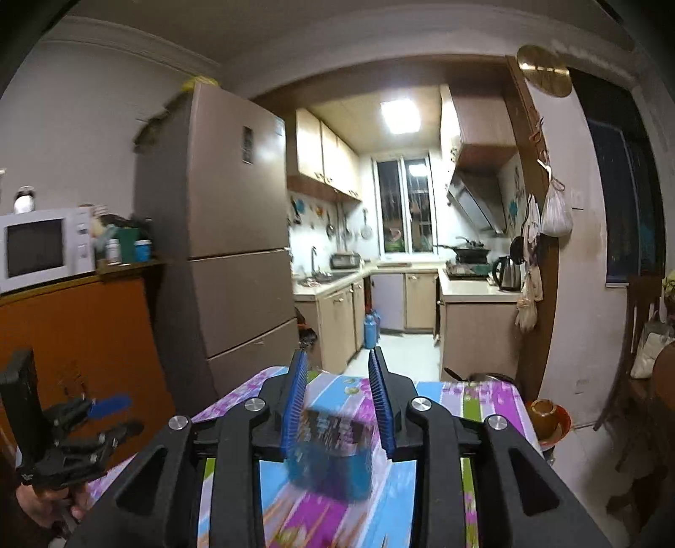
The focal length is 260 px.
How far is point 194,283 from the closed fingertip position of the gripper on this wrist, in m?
0.786

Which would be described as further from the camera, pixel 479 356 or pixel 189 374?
pixel 479 356

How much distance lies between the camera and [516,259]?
3.589 ft

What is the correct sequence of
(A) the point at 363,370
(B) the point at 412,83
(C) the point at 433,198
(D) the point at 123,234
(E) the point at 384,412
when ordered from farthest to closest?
(C) the point at 433,198 > (A) the point at 363,370 > (B) the point at 412,83 > (D) the point at 123,234 > (E) the point at 384,412

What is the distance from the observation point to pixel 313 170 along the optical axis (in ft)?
6.409

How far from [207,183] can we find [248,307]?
19.68 inches

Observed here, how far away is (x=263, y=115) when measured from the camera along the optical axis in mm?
978

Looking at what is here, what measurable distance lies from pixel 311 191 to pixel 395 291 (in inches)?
56.54

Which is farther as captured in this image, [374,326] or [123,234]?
[374,326]

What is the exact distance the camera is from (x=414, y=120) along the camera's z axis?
2140mm

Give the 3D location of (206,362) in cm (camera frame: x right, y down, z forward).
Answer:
(-45.8, 26.7, 81.2)

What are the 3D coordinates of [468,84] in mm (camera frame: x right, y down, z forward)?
(792, -1220, 1048)

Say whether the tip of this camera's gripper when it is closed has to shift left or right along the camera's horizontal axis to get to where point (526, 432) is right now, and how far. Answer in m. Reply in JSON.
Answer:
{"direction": "right", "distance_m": 0.390}

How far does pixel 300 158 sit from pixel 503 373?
2.042 meters

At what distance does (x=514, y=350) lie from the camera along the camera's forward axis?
4.147 feet

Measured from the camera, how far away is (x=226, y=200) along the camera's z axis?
34.07 inches

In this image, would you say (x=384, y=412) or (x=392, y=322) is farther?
(x=392, y=322)

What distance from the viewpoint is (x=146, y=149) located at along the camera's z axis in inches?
34.65

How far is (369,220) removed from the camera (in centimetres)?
334.7

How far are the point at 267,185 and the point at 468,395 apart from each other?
1.095 meters

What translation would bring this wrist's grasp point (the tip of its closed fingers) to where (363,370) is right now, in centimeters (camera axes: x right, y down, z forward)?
(23.7, 68.8, 205.3)

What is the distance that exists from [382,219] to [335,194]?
925 mm

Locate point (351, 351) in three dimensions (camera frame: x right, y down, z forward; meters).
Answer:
(0.136, 0.579, 2.301)

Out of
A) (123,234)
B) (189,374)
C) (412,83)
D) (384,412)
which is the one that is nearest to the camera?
(384,412)

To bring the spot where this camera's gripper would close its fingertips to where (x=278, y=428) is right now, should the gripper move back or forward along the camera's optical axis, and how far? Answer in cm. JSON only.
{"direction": "back", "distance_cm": 5.9}

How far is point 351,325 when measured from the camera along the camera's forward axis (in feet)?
7.625

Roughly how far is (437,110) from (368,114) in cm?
65.7
